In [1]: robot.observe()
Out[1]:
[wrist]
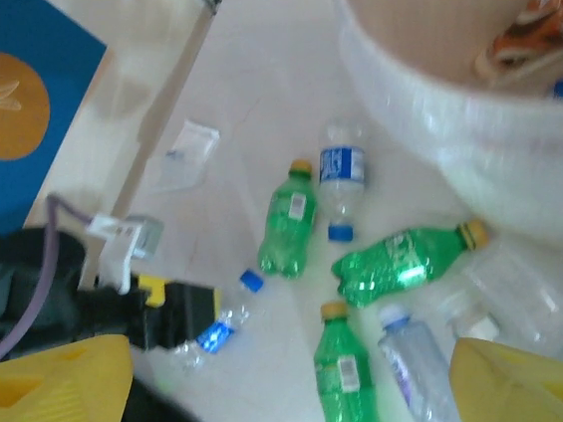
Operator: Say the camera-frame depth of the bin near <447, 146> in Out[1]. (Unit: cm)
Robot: 20.1 centimetres
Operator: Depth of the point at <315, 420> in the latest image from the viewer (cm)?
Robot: 44.4 centimetres
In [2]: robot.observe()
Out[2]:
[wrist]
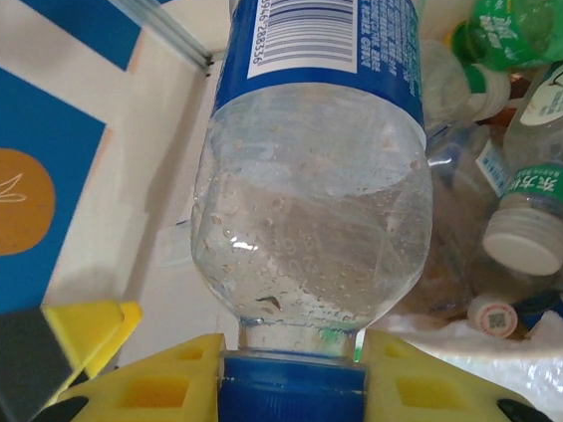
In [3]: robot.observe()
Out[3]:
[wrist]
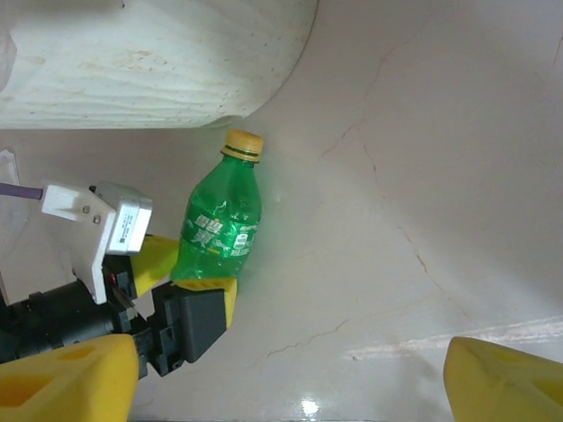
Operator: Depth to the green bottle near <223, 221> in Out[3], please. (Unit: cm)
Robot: 30.3 centimetres
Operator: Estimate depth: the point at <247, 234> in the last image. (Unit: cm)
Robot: 31.5 centimetres
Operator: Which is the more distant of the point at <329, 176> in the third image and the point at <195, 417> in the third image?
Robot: The point at <195, 417> in the third image
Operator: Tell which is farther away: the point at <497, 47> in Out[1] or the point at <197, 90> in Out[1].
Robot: The point at <197, 90> in Out[1]
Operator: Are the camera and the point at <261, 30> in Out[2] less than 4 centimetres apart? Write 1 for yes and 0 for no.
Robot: 0
